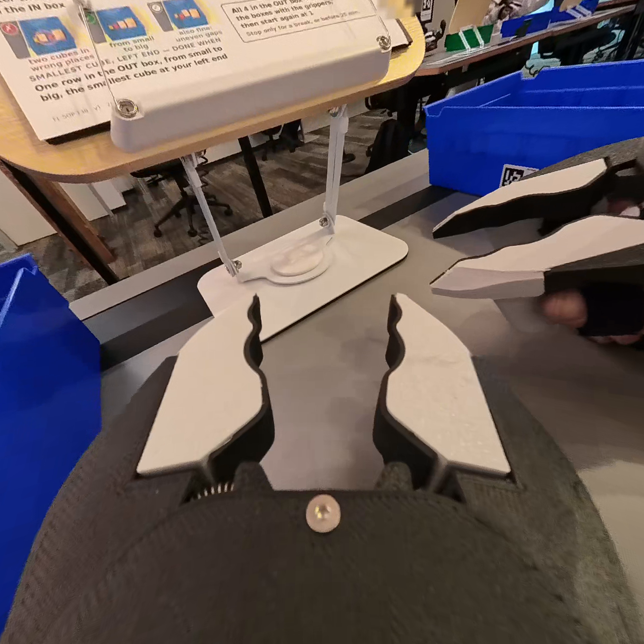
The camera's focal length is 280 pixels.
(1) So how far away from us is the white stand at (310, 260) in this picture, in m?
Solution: 0.326
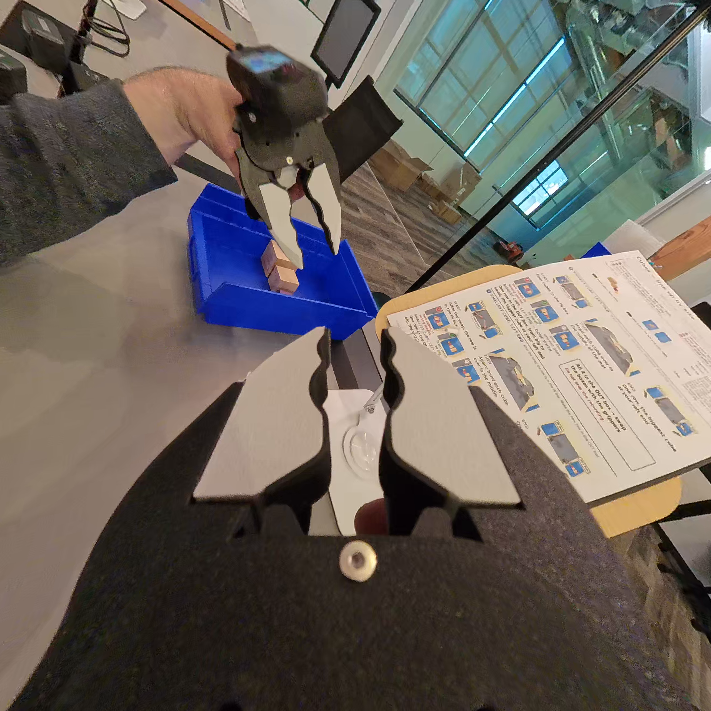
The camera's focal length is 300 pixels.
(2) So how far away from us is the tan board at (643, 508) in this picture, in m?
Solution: 0.295
